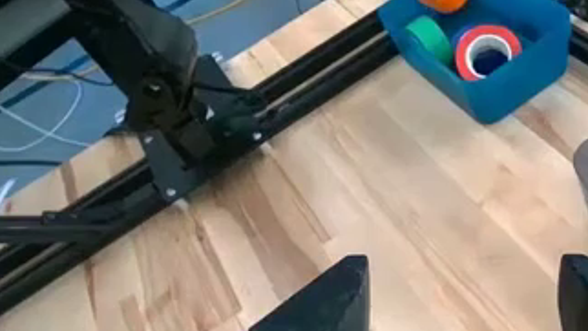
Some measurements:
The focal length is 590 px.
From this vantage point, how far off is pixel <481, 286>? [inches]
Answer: 18.0
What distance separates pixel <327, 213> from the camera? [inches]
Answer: 22.8
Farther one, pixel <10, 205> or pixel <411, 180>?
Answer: pixel <10, 205>
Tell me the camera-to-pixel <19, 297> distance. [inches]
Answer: 27.0
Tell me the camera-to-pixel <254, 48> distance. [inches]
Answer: 32.3
